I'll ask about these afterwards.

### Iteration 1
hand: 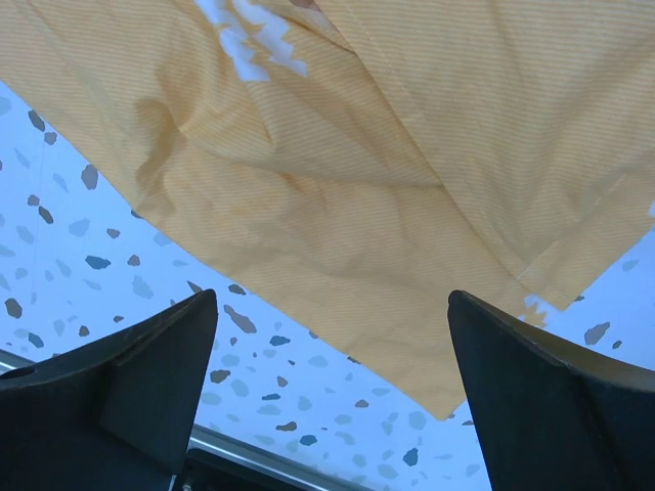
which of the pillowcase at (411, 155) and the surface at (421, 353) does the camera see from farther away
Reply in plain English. The farther one is the surface at (421, 353).
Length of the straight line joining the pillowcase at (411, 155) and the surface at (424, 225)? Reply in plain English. Around 2.1 in, point to point.
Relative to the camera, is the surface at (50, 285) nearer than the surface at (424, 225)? No

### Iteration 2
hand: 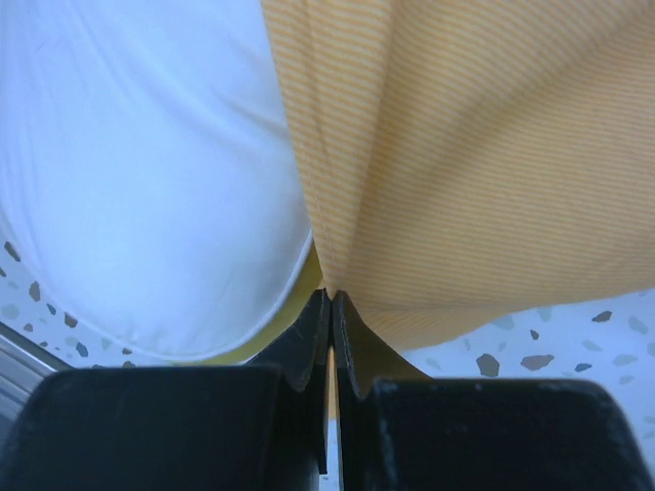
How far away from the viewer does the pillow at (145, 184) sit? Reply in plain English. Around 10.3 in.
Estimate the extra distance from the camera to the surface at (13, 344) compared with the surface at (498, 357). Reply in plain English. Looks like 3.4 in.
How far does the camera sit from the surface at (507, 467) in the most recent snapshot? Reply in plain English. Close to 1.2 in.

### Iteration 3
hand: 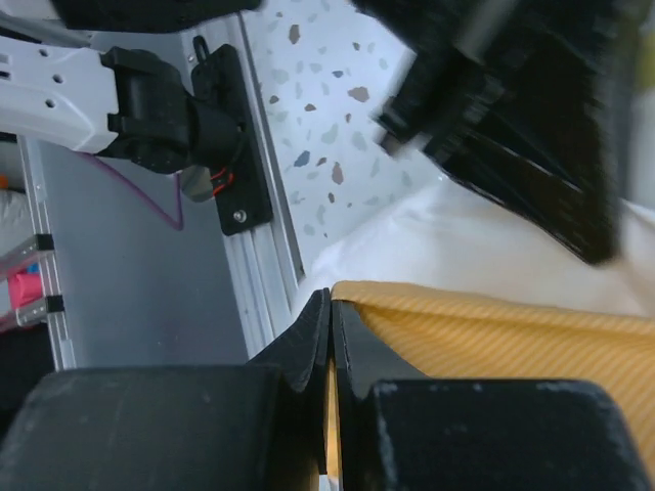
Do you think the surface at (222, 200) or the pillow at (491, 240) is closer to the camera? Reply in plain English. I'd say the pillow at (491, 240).
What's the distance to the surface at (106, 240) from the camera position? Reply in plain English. Estimated at 23.7 in.
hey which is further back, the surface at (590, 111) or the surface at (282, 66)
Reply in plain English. Farther: the surface at (282, 66)
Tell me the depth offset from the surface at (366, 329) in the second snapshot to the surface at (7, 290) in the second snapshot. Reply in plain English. Close to 10.6 in.

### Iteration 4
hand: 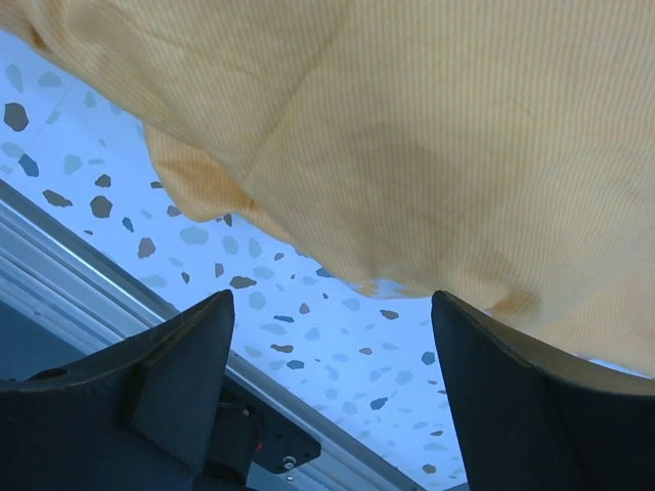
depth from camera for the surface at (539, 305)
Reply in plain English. 8.4 in from the camera.
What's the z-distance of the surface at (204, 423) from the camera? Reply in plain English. That's 4.6 in.
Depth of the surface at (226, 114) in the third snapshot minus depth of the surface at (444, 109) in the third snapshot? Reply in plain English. Roughly 10.7 in farther from the camera.

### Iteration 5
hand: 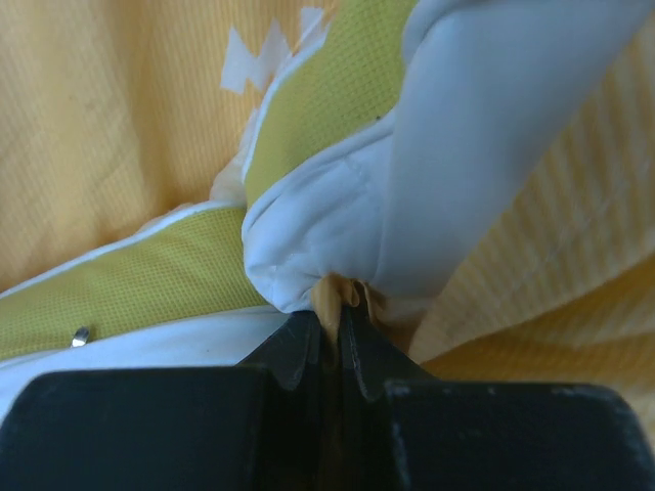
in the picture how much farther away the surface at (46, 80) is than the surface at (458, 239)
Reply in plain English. Looks like 2.3 in.
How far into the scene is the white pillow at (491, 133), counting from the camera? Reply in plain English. Estimated at 4.1 in.
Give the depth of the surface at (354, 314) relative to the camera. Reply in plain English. 4.6 in from the camera.

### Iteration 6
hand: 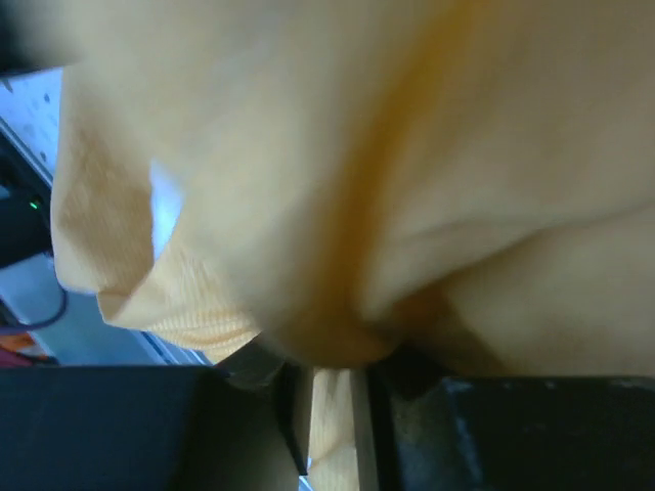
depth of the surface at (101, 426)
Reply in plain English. It's roughly 1.2 in from the lens.
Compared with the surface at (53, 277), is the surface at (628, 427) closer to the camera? Yes
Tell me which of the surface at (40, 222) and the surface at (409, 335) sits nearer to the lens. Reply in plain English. Closer: the surface at (409, 335)
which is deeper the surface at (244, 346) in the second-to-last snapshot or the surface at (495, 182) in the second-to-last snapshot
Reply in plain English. Looks like the surface at (244, 346) in the second-to-last snapshot.
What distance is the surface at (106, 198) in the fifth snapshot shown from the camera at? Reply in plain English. It's about 7.8 in away.
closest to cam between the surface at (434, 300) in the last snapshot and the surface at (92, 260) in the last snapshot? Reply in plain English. The surface at (434, 300) in the last snapshot is closer.
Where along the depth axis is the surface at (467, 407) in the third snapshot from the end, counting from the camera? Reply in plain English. The camera is 4.3 in from the surface at (467, 407) in the third snapshot from the end.
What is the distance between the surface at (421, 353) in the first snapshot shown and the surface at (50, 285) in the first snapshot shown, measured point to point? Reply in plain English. Somewhere around 11.5 in.
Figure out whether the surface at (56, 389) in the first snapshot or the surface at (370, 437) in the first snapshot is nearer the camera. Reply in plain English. The surface at (56, 389) in the first snapshot is in front.
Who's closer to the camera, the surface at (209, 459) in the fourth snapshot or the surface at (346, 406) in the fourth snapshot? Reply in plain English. The closer one is the surface at (209, 459) in the fourth snapshot.
